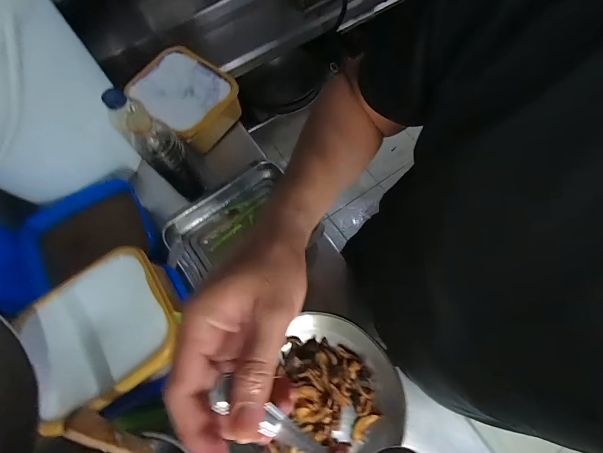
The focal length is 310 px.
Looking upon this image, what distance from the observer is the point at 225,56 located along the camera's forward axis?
105.7 centimetres

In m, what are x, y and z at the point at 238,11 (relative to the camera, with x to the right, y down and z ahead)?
(-0.185, -0.629, 0.917)

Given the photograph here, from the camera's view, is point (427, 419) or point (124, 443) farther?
point (427, 419)

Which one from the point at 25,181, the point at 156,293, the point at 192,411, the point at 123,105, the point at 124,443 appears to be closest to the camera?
the point at 192,411

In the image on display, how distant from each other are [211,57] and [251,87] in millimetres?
258

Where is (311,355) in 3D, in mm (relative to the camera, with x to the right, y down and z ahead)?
(15, 178, 434)

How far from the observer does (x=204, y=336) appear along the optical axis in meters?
0.184

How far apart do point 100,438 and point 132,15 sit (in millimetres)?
1192

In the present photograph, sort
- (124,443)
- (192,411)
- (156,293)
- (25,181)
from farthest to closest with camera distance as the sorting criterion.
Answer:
(25,181), (156,293), (124,443), (192,411)

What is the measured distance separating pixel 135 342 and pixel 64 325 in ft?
0.307

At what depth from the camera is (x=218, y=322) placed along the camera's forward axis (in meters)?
0.187

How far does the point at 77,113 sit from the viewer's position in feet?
1.818

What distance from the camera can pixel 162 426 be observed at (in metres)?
0.445

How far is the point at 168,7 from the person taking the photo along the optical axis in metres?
0.957

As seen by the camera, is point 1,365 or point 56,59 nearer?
point 1,365

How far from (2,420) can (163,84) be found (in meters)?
0.563

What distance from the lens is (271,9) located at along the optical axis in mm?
953

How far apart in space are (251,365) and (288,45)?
1220 mm

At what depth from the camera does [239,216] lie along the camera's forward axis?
1.882 feet

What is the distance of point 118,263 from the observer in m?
0.412

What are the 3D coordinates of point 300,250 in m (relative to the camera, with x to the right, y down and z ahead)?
(-0.001, 0.016, 0.212)

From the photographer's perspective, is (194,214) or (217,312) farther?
(194,214)

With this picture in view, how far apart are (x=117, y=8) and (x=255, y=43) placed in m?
0.434
